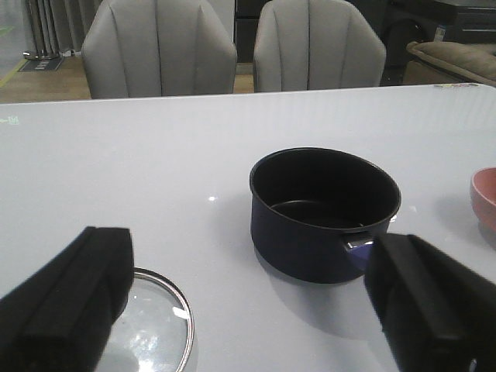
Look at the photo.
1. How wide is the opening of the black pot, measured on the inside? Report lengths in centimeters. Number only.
15
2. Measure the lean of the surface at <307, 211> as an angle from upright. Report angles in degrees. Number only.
87
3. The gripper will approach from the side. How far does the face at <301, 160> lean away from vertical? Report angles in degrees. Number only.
3
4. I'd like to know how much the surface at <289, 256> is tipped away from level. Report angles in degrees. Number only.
84
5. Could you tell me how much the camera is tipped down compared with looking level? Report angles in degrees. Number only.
34
